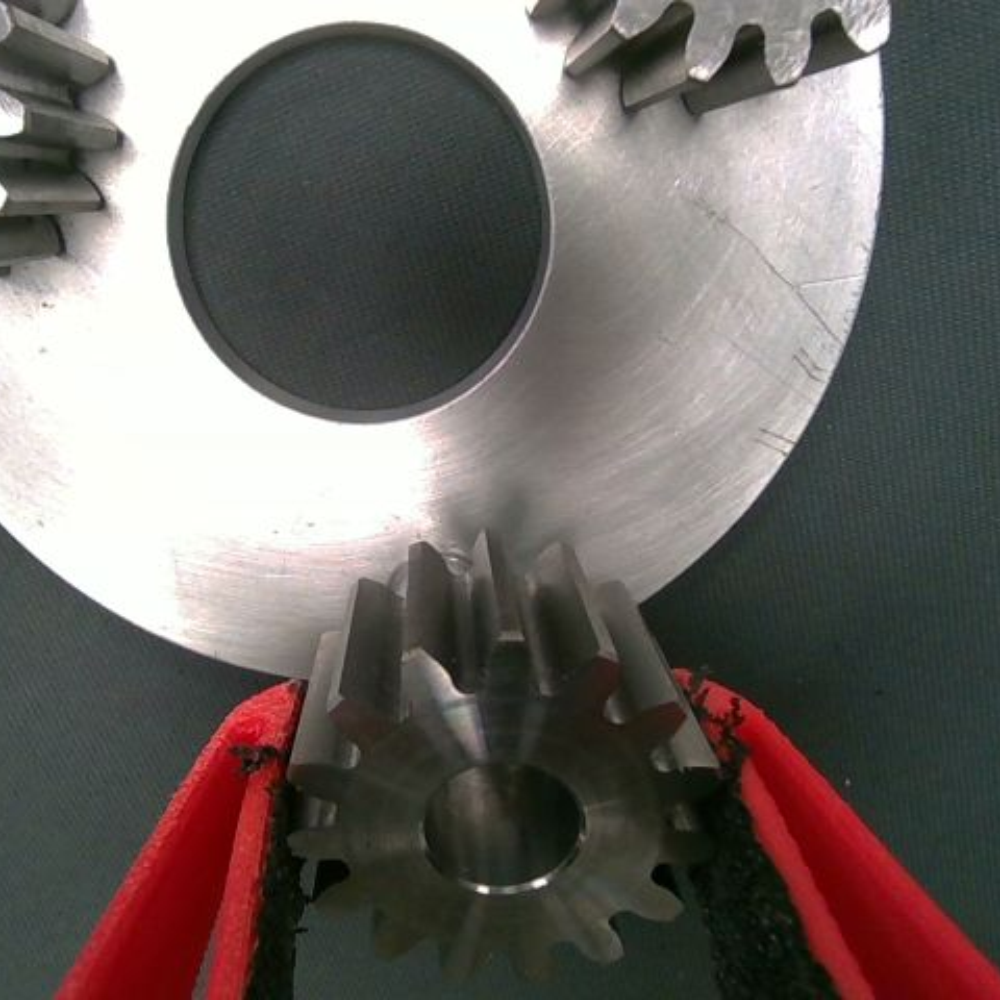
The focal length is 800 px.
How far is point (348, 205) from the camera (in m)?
0.109
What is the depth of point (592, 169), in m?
0.103
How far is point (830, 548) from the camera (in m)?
0.128
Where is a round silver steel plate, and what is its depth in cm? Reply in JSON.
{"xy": [215, 511], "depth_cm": 11.9}
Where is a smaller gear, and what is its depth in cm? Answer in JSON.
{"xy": [715, 53], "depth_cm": 7.4}
